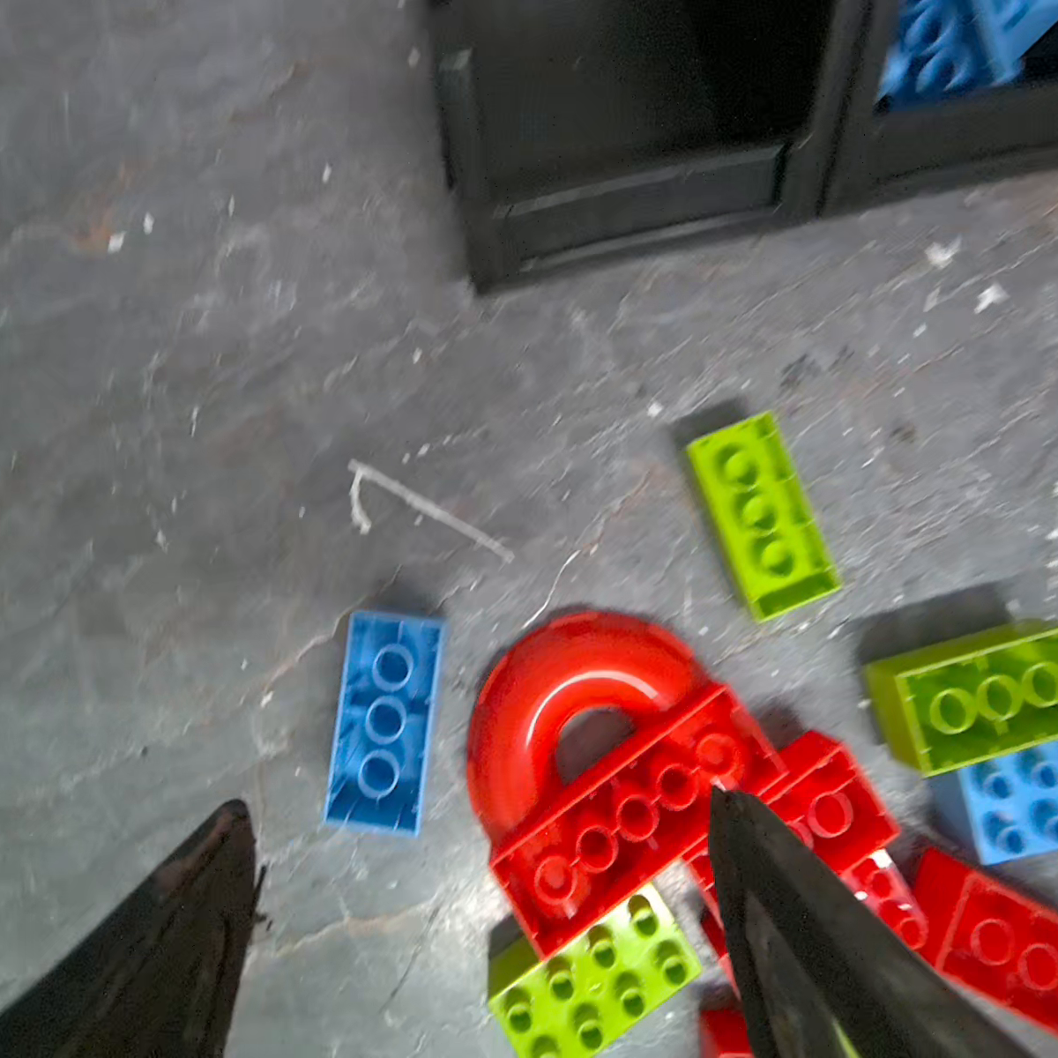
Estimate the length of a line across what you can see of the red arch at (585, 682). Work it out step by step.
Actual span ≈ 8.4 cm
Edges: (466, 775), (659, 626)
Apparent span = sqrt((659 - 466)^2 + (775 - 626)^2) = 244 px
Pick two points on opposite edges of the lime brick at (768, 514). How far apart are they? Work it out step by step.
Actual span ≈ 3.4 cm
Edges: (718, 535), (805, 499)
Apparent span = sqrt((805 - 718)^2 + (535 - 499)^2) = 94 px
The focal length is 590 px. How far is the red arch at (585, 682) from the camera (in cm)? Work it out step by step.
Distance from the camera = focal length * actual span / apparent span = 590 * 8.4 / 244 = 20.3 cm
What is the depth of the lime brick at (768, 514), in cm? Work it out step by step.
Distance from the camera = focal length * actual span / apparent span = 590 * 3.4 / 94 = 21.3 cm
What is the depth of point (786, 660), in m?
0.219
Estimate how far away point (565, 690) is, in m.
0.204
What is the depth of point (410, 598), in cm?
22.2
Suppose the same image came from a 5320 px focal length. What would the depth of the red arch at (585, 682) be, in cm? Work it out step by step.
Distance from the camera = focal length * actual span / apparent span = 5320 * 8.4 / 244 = 183.1 cm
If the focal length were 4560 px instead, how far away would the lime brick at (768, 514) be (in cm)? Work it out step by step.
Distance from the camera = focal length * actual span / apparent span = 4560 * 3.4 / 94 = 164.9 cm
